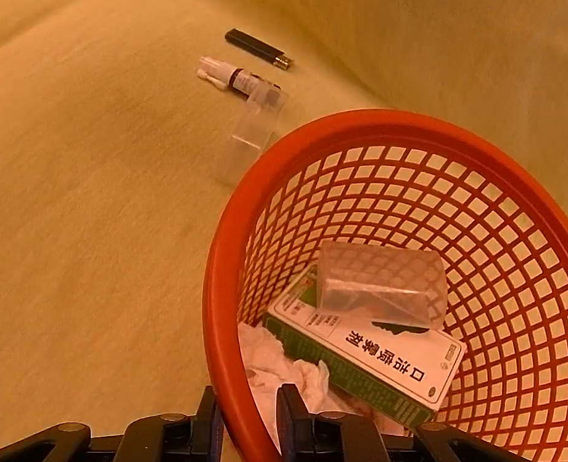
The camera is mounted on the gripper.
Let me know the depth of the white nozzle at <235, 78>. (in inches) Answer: About 16.5 inches.
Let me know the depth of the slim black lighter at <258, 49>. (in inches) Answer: About 18.1 inches.
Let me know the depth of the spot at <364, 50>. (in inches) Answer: About 18.2 inches.
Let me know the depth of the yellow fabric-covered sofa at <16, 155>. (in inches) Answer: About 12.2 inches.
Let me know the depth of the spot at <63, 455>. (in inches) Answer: About 2.6 inches.
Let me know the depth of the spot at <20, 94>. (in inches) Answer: About 13.4 inches.
